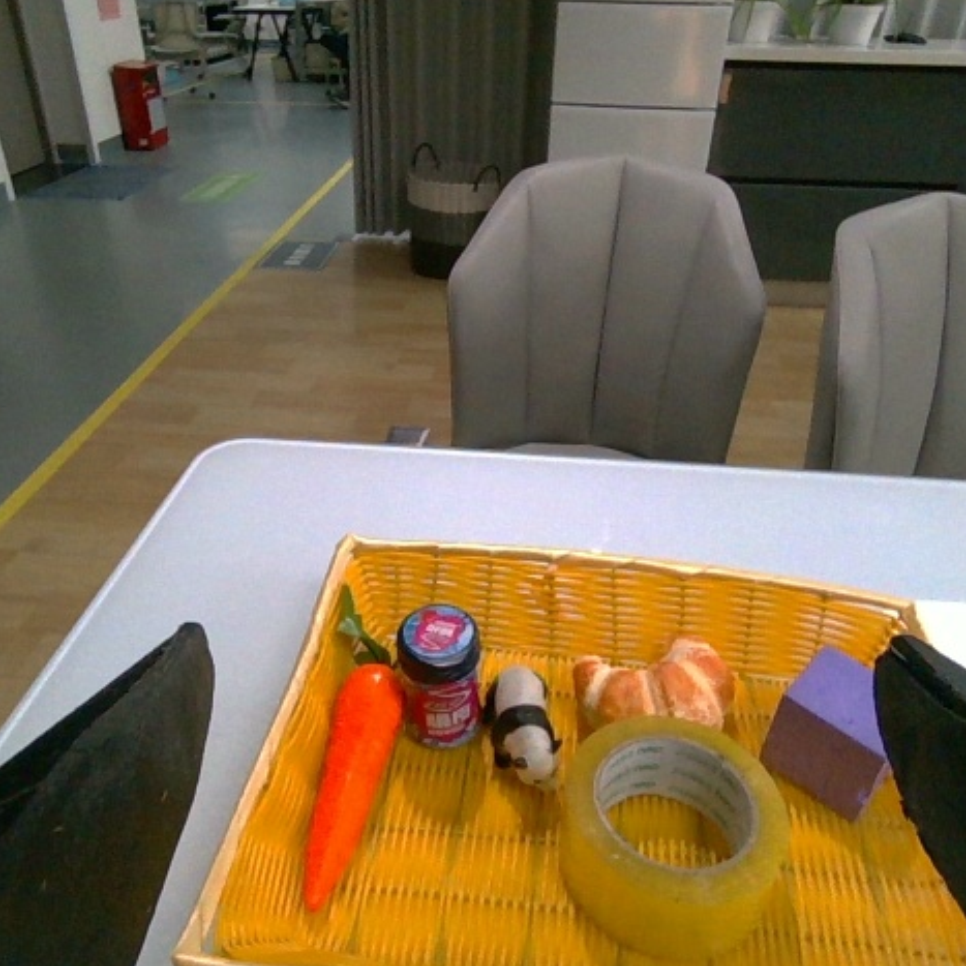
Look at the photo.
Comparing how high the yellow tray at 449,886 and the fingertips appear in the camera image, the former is lower.
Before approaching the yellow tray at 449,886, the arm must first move 0.013 metres left and 0.318 metres down.
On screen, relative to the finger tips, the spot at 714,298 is higher.
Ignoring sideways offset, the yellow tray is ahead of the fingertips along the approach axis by 0.183 metres.
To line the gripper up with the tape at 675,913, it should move 0.089 metres right and 0.282 metres down.
